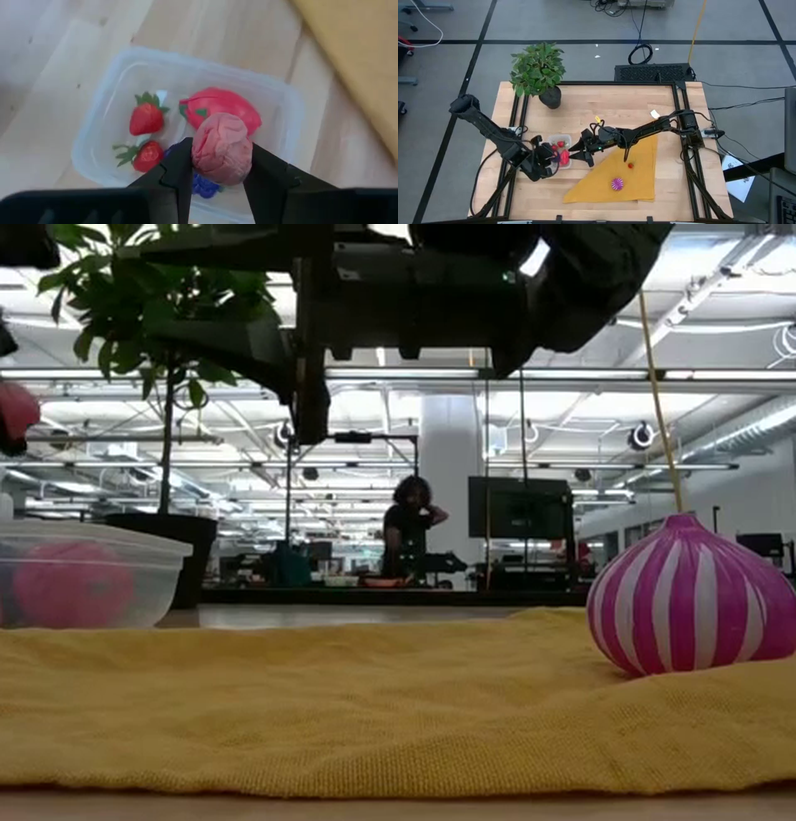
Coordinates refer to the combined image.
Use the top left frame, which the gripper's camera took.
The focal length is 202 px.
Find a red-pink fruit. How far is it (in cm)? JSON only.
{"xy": [224, 102], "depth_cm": 17.0}
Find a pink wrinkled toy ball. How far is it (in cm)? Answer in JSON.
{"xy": [222, 148], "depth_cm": 7.4}
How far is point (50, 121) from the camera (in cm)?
22.9
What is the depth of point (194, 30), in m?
0.244
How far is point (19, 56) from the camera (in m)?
0.255
